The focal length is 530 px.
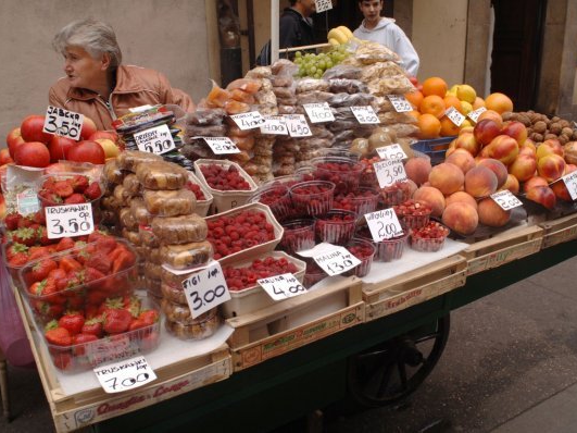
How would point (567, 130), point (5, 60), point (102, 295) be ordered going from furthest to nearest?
point (5, 60) → point (567, 130) → point (102, 295)

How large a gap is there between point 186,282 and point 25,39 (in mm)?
3907

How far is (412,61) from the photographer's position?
4.84 metres

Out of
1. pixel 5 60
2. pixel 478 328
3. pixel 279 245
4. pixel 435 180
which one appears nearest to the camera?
pixel 279 245

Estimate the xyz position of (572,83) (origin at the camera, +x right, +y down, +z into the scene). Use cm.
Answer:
(425, -200, 800)

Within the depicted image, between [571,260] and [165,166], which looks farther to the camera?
[571,260]

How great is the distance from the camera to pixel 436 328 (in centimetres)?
271

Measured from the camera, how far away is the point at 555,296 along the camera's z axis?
159 inches

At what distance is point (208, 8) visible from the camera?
5.09 metres

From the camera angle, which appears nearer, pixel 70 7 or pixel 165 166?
pixel 165 166

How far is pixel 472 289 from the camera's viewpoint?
2.18m

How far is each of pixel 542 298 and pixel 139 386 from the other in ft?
11.6

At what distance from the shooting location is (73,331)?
136 centimetres

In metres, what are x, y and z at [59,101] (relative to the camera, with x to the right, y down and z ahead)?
(-1.31, -0.66, 3.06)

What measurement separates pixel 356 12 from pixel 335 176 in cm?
552

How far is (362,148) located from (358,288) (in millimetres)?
1027

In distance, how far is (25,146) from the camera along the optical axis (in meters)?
2.09

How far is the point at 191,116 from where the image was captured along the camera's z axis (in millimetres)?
2259

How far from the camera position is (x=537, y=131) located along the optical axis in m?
2.90

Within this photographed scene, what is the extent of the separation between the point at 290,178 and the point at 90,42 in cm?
149

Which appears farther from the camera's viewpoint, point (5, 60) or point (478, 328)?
point (5, 60)

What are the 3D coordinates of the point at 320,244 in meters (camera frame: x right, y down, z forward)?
(0.11, 0.10, 1.87)

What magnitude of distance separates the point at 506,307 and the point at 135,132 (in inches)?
118
